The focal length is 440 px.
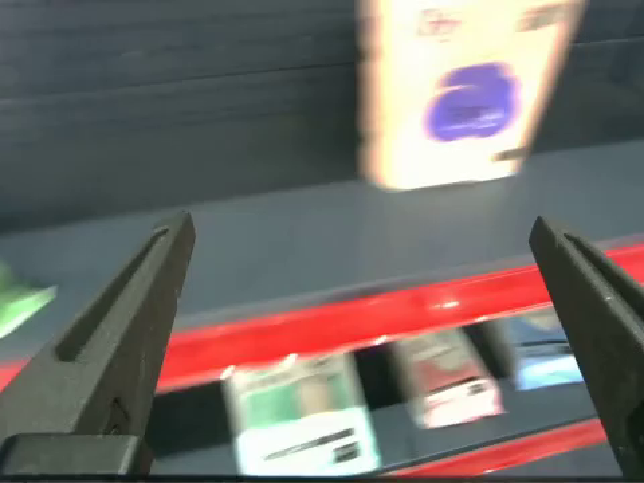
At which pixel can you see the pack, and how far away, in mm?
(462, 86), 353 mm

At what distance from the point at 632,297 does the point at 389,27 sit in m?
0.294

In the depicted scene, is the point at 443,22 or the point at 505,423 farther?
the point at 505,423

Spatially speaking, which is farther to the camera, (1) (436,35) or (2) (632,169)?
(2) (632,169)

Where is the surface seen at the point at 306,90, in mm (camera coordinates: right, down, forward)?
(-19, -188, 545)

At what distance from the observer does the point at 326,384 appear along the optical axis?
634 mm

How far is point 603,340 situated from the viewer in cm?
9.2

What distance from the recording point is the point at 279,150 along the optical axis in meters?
0.495

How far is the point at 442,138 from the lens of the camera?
382mm

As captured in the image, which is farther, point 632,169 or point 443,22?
point 632,169

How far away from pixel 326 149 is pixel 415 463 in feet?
1.505

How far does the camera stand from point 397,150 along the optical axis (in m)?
0.393

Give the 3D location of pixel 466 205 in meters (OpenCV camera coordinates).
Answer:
(0.134, -0.033, 0.401)

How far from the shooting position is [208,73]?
0.510 meters

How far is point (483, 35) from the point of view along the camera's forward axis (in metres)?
0.328

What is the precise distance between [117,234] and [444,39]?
0.323 metres

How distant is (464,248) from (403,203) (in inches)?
3.05

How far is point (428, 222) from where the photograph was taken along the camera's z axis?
38.6 cm
